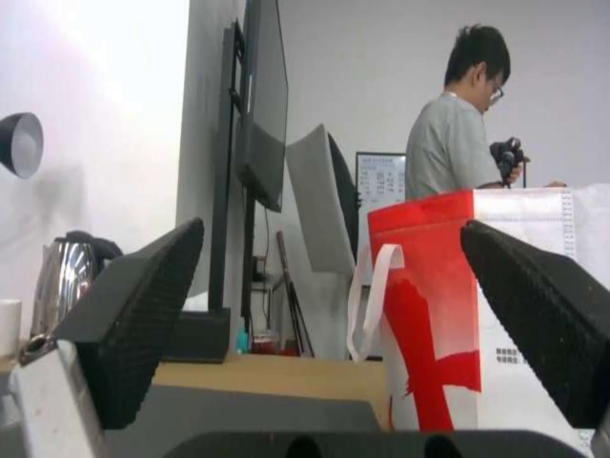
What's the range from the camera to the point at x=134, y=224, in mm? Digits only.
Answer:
888
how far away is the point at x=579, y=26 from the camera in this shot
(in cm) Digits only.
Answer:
315.2
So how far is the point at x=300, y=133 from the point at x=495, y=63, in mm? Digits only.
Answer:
2211
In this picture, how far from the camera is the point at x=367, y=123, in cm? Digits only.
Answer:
323.6
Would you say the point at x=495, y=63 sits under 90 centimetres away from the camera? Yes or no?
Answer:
no
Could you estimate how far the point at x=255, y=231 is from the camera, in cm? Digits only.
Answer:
305.0
